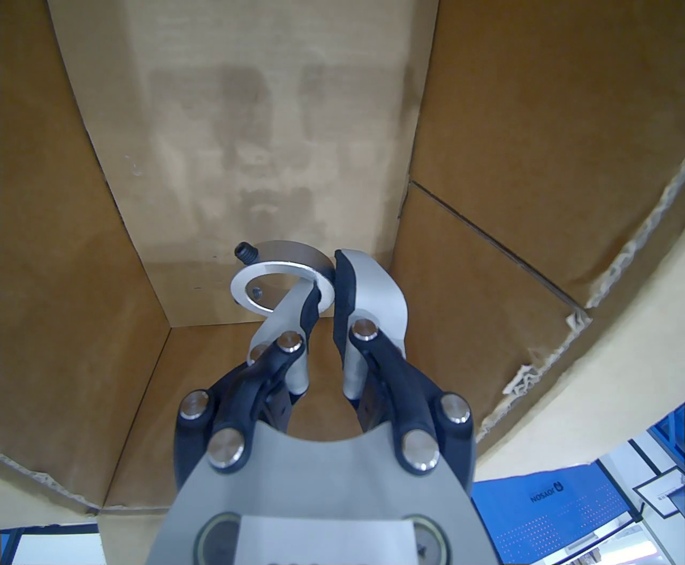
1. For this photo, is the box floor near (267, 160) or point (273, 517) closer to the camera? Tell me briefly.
Of the box floor near (267, 160) and point (273, 517), the camera is closer to point (273, 517).
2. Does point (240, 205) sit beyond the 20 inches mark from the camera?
no
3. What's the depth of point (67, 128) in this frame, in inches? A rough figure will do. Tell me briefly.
The estimated depth of point (67, 128) from the camera is 5 inches.
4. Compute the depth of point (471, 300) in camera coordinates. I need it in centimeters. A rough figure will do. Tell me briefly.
The distance between the lens and point (471, 300) is 14 centimeters.
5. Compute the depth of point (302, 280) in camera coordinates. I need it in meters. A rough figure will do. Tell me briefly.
Looking through the camera, point (302, 280) is about 0.12 meters away.
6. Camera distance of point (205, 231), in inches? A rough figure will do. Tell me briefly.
Relative to the camera, point (205, 231) sits at a depth of 8 inches.
